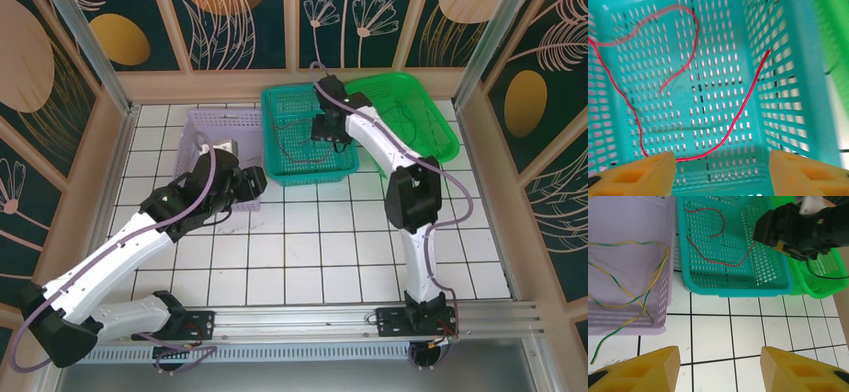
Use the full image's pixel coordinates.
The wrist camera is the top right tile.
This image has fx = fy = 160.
the teal basket seen at <783, 81> alignment move from the gripper axis = right 5.3 centimetres, then up 2.5 centimetres
the teal basket seen at <783, 81> approach depth from fingertips = 6.0 centimetres
